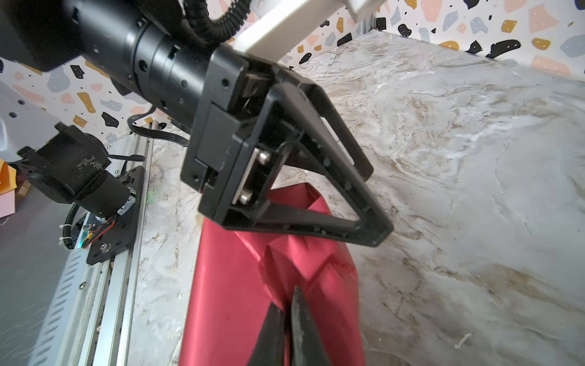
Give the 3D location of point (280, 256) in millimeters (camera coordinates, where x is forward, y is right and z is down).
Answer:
(99, -4, 35)

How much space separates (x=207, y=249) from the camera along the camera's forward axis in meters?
0.104

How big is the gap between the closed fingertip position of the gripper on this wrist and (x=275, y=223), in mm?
32

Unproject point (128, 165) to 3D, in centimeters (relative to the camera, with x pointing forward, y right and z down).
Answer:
(46.5, -36.4, -3.1)

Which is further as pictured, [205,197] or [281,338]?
[205,197]

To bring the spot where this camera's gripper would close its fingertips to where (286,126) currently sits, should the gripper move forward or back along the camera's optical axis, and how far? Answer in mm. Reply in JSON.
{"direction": "back", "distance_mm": 17}

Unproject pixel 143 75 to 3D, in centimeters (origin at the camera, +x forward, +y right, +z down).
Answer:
(11.3, -8.0, -5.4)

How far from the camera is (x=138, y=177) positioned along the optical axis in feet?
1.387

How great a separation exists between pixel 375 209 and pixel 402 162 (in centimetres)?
24.1

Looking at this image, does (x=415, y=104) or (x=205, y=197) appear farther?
(x=415, y=104)

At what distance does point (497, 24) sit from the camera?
402mm

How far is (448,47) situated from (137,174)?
75.0cm

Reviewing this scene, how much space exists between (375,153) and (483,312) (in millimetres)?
206

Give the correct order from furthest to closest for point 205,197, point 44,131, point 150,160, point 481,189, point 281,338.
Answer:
point 150,160
point 44,131
point 481,189
point 205,197
point 281,338

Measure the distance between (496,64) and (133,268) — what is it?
27.56 inches

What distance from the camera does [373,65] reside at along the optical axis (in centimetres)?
49.4

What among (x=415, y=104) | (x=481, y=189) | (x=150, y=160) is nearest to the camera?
(x=481, y=189)

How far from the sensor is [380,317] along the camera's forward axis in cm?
19.2

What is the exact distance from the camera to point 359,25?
66.5 centimetres

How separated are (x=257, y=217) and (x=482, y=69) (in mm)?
519

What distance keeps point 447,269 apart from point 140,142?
66.5 cm

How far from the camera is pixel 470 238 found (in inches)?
8.43

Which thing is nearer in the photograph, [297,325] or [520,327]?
[297,325]

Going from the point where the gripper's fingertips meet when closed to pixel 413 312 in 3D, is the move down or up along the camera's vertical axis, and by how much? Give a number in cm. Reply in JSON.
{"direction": "down", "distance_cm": 6.4}

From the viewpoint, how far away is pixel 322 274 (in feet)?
0.319

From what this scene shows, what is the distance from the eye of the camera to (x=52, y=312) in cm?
27.9

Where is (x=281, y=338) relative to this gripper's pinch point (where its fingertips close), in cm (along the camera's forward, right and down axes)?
(-2.7, -0.1, -0.2)
